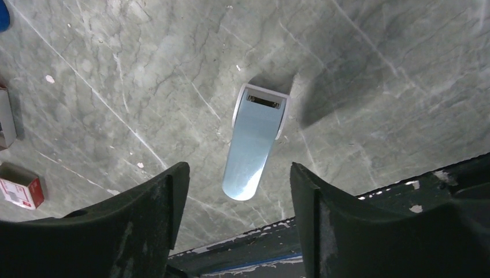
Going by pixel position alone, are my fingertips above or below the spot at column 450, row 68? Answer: The fingertips appear below the spot at column 450, row 68 in the picture.
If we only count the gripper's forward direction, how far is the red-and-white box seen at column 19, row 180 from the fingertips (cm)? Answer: Still 6.1 cm.
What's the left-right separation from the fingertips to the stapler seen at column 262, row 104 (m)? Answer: 0.012 m to the right, roughly.
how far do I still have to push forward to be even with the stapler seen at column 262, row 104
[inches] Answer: 0.5 in forward.
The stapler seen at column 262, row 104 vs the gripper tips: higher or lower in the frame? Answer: In the frame, the stapler seen at column 262, row 104 appears higher than the gripper tips.
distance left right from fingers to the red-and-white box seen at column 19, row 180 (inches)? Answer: It's 10.0 in to the left.
